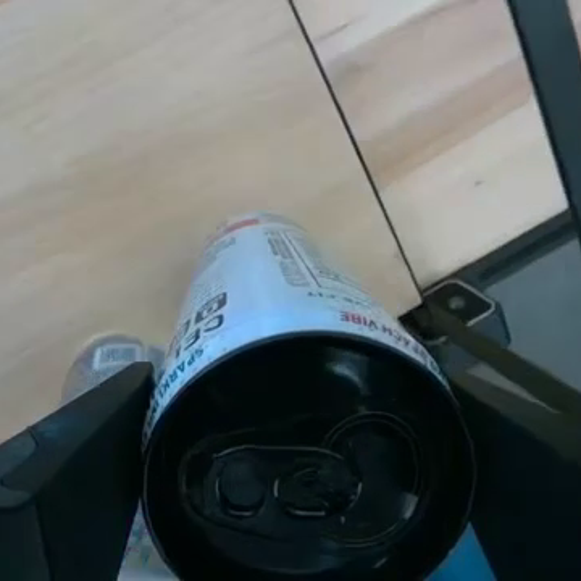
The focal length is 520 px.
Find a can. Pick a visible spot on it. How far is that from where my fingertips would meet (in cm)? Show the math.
Where the fingertips would meet: pixel (295, 387), depth ≈ 11.0 cm
Can: pixel (309, 483), depth ≈ 8.3 cm
Forward = object depth - fingertip depth = 8.3 - 11.0 = -2.7 cm
Right of the fingertips ≈ 0.0 cm
Down from the fingertips ≈ 1.1 cm
Distance = sqrt(forward^2 + right^2 + down^2) = sqrt((-2.7)^2 + 0.0^2 + 1.1^2) = 2.9 cm
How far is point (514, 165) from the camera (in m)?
0.296
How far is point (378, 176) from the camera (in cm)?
28.4
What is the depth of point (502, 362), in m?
0.200
